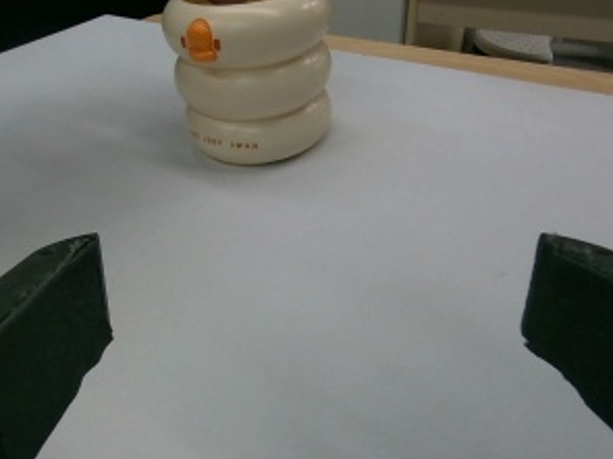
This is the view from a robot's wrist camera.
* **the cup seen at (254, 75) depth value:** 25 cm
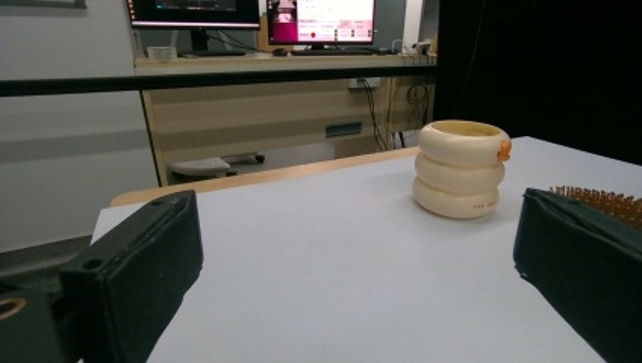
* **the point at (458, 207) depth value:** 37 cm
